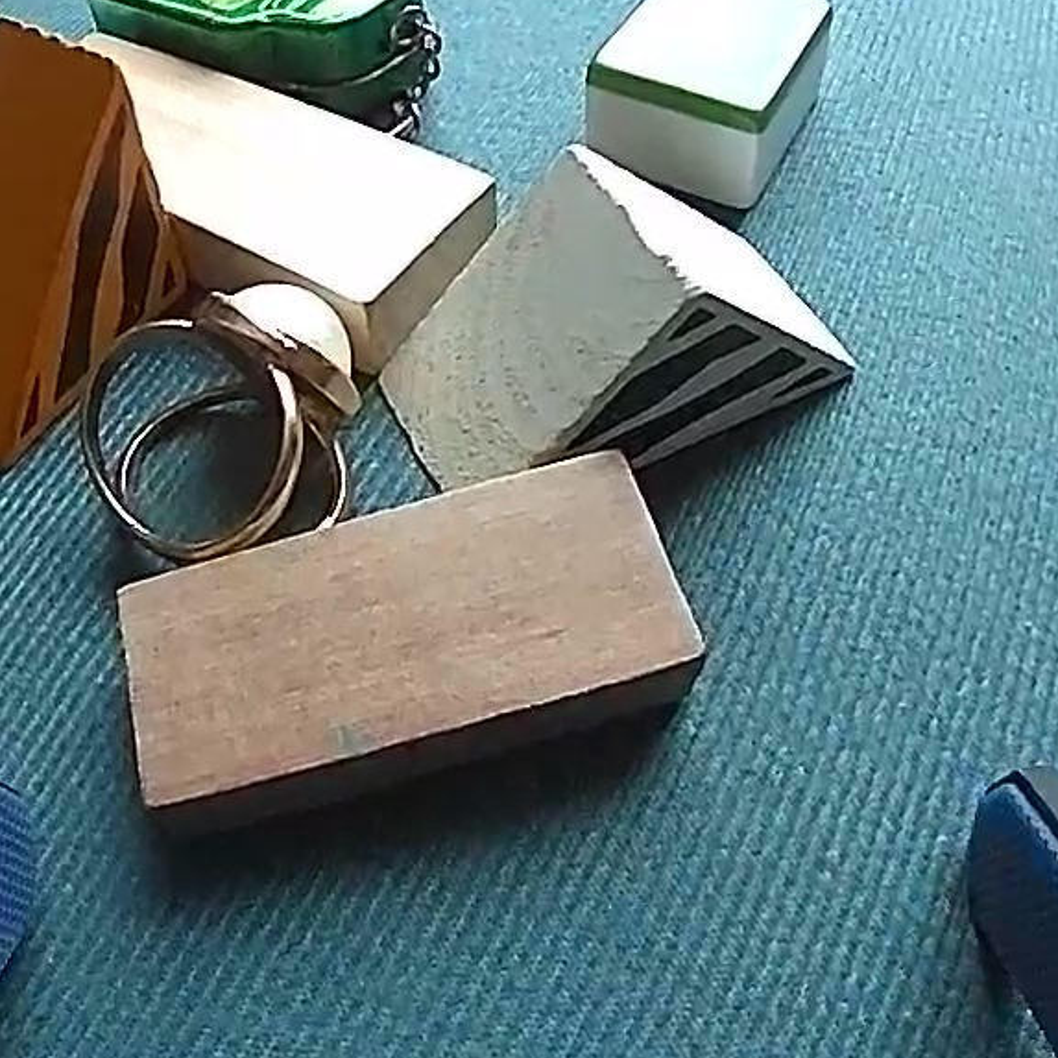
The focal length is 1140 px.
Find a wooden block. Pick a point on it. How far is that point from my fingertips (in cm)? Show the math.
Where the fingertips would meet: at (517, 768), depth: about 12.9 cm
Wooden block: at (444, 630), depth: about 11.7 cm
Ahead = object depth - fingertip depth = 11.7 - 12.9 = -1.2 cm
Right of the fingertips: about -0.8 cm
Down from the fingertips: about -1.8 cm
Distance = sqrt(ahead^2 + right^2 + down^2) = sqrt((-1.2)^2 + (-0.8)^2 + (-1.8)^2) = 2.3 cm
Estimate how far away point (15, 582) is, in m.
0.138
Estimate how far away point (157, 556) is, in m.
0.132
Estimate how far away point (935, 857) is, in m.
0.112
